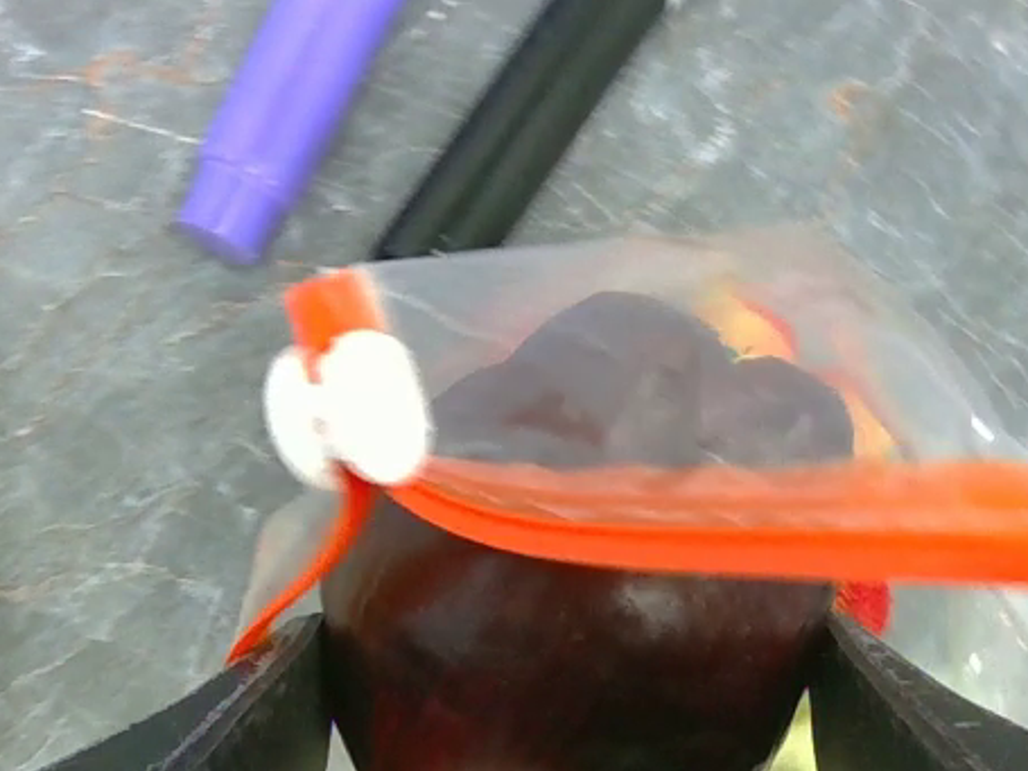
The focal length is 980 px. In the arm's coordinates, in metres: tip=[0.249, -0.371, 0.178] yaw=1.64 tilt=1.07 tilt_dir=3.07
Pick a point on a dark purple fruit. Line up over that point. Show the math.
Dark purple fruit: at (563, 699)
Going straight down, the gripper lands at: (576, 642)
Offset right in the image: about -0.010 m
Offset up in the image: about -0.008 m
Image right, in the arm's axes = (cos(yaw), sin(yaw)) = (cos(1.64), sin(1.64)) = (-0.069, 0.998)
Image up, in the arm's axes = (-sin(yaw), cos(yaw)) = (-0.998, -0.069)
Move = offset right * image right + offset up * image up = -0.010 * (-0.069, 0.998) + (-0.008) * (-0.998, -0.069) = (0.009, -0.009) m
Target = tip + move = (0.249, -0.371) + (0.009, -0.009) = (0.258, -0.380) m
Length of the move = sqrt(0.009^2 + (-0.009)^2) = 0.013 m
Lined up already (within 0.02 m)? 0.013 < 0.02, so yes
